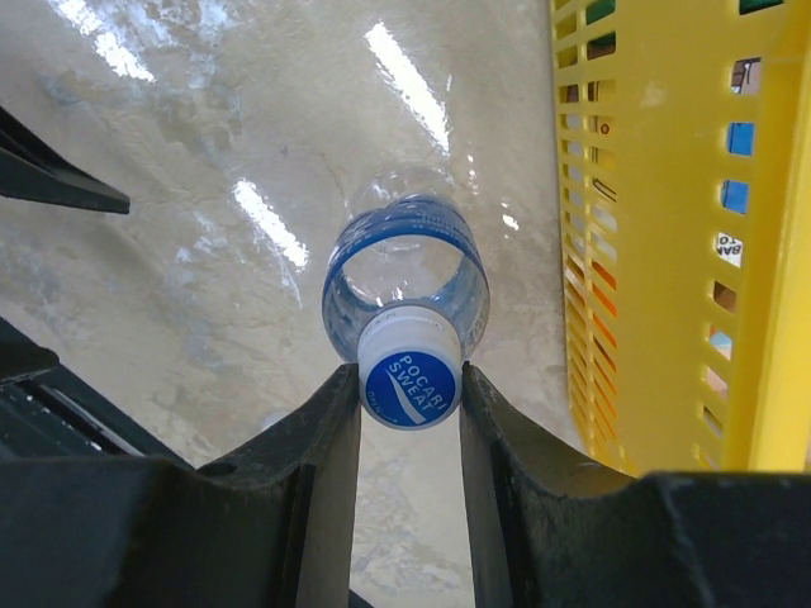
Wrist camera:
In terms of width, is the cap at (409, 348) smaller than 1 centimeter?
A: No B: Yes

A

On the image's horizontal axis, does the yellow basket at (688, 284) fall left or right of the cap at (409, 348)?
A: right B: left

A

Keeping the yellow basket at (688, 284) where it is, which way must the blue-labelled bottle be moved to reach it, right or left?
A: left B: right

B

